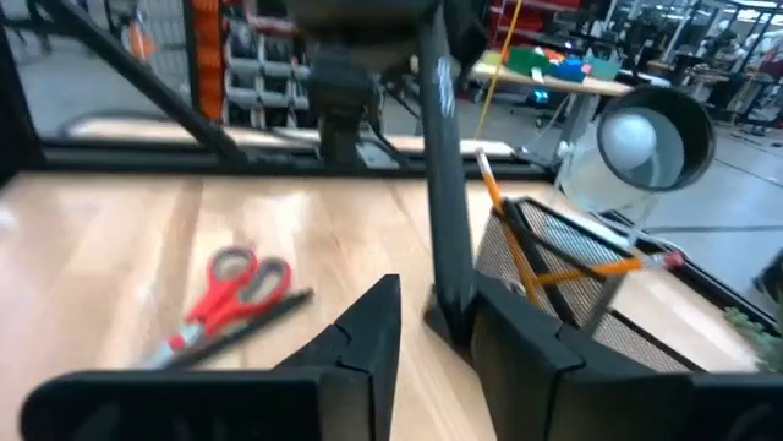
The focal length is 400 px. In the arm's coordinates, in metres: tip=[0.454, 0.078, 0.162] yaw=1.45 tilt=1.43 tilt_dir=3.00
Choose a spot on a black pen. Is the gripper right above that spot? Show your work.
Black pen: pixel (443, 172)
Going straight down, the gripper lands at: (432, 290)
Error right in the picture ≈ -0.003 m
Error up in the picture ≈ 0.005 m
Picture right, in the arm's axes = (cos(yaw), sin(yaw)) = (cos(1.45), sin(1.45)) = (0.121, 0.993)
Picture up, in the arm's axes = (-sin(yaw), cos(yaw)) = (-0.993, 0.121)
Move = error right · picture right + error up · picture up = -0.003 · (0.121, 0.993) + 0.005 · (-0.993, 0.121) = (-0.005, -0.002) m
Target = tip + move = (0.454, 0.078) + (-0.005, -0.002) = (0.449, 0.076) m
Length of the move = √((-0.005)² + (-0.002)²) = 0.005 m
Lined up (within 0.02 m)? 0.005 < 0.02, so yes
